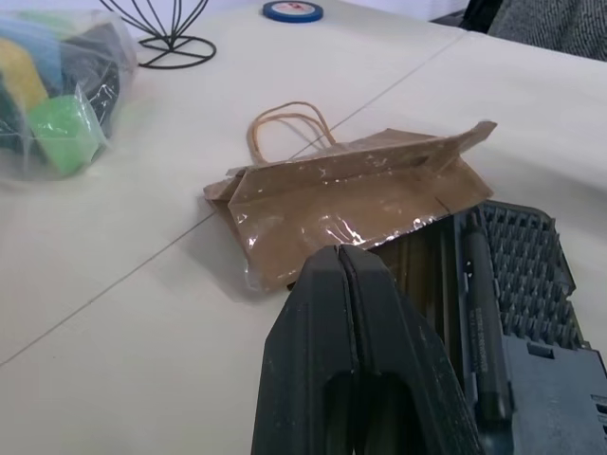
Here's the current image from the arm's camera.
From the viewpoint of this photo, the spot at (571, 29) is 27.9in away.
In the depth comparison of the spot at (487, 278) and the spot at (535, 417), the closer one is the spot at (535, 417).
Between the spot at (369, 172) and the spot at (86, 49), the one that comes first in depth is the spot at (369, 172).
